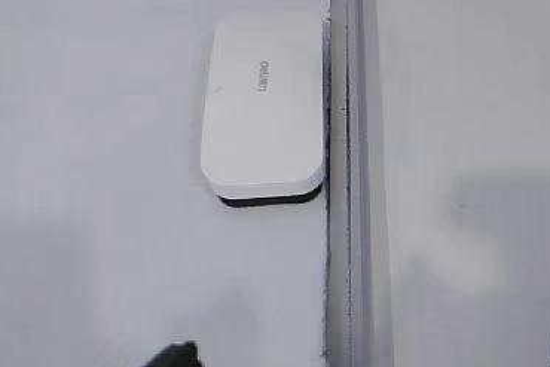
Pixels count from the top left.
<question>How much jaw opening does the white glossy eraser require?</question>
<answer>6.4 centimetres</answer>
<question>Need depth of the white glossy eraser from the camera.</question>
<answer>38.3 centimetres</answer>
